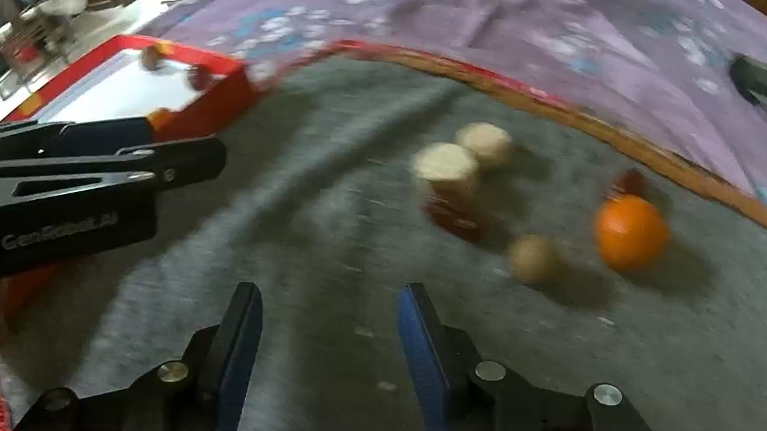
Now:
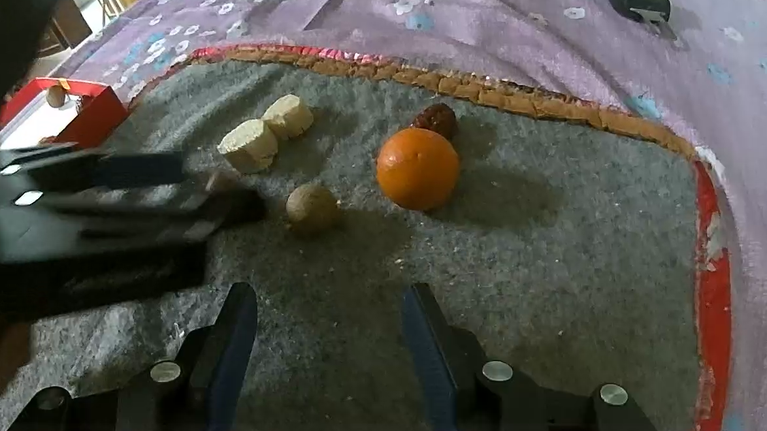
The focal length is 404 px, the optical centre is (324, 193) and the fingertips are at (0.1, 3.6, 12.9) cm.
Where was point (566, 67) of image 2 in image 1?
[713, 145]
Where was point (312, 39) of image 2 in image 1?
[484, 61]
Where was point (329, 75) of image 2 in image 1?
[515, 108]
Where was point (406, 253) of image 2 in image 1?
[610, 313]
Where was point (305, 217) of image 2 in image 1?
[535, 270]
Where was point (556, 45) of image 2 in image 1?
[703, 120]
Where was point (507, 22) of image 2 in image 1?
[665, 88]
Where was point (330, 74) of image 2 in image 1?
[516, 106]
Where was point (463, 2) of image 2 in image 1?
[623, 55]
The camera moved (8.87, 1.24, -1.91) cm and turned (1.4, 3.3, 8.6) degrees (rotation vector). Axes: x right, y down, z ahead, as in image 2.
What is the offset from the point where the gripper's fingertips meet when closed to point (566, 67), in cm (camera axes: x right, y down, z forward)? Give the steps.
In image 1: (713, 145)
Lens distortion: too large to triangulate
Depth ≈ 19.7 cm
Right of the camera ≈ 14.1 cm
Down from the camera ≈ -7.4 cm
Offset = (right, down, depth) − fingertips = (14.1, -7.4, 19.7) − (0.1, 3.6, 12.9) = (14.0, -11.0, 6.8) cm
Between the fingers? no
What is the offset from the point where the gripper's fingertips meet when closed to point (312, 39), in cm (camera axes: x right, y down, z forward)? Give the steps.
In image 1: (484, 61)
Lens distortion: too large to triangulate
Depth ≈ 27.4 cm
Right of the camera ≈ -0.9 cm
Down from the camera ≈ -11.0 cm
Offset = (right, down, depth) − fingertips = (-0.9, -11.0, 27.4) − (0.1, 3.6, 12.9) = (-1.0, -14.6, 14.5) cm
Between the fingers? no
